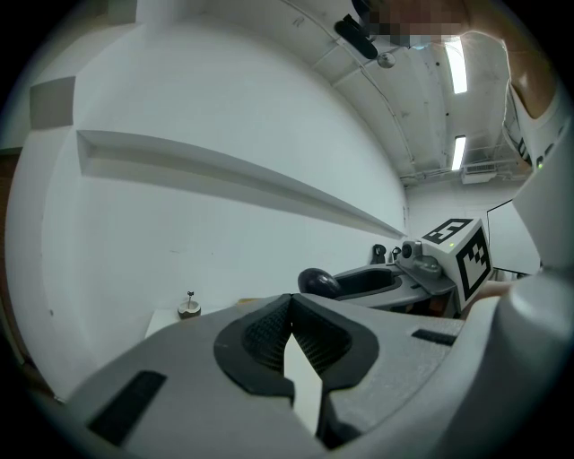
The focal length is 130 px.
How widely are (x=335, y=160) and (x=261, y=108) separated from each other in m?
0.709

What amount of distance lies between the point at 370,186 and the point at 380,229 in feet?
2.985

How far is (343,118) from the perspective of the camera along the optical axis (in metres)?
1.277

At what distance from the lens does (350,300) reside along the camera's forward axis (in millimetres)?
114

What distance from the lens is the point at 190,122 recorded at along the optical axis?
0.430m

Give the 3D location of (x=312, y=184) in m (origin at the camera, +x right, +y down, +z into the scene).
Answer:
(0.157, -0.282, 0.853)

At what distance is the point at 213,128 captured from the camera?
1.624 ft

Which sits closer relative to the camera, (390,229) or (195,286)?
(195,286)

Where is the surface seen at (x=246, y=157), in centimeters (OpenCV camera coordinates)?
(-20.2, -33.6, 59.1)

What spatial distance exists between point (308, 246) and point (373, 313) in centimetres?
95.3

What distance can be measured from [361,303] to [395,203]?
315.3 cm

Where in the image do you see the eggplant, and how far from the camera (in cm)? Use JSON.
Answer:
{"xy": [317, 283], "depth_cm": 13.0}

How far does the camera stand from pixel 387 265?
163 millimetres

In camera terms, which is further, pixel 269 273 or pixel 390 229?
pixel 390 229

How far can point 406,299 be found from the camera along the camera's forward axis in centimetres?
8.6

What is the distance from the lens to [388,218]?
194.5 cm

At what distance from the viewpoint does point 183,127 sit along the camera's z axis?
0.414m

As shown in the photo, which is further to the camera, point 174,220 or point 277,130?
point 277,130
